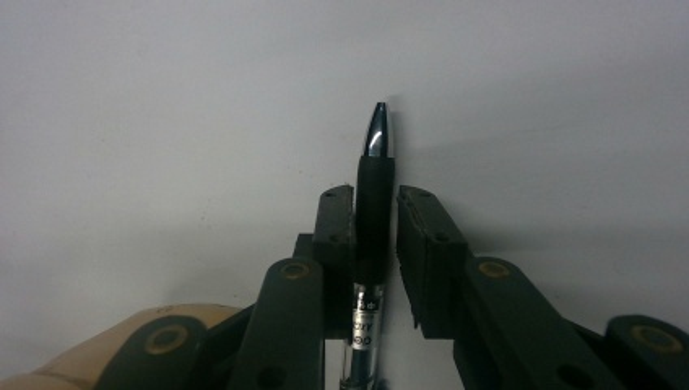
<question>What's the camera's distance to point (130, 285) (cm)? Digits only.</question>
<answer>16.8</answer>
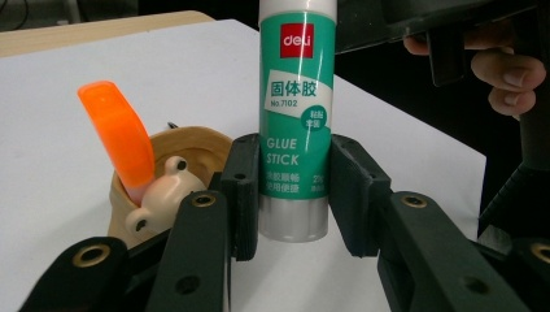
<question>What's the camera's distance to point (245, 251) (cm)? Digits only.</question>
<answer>7.3</answer>
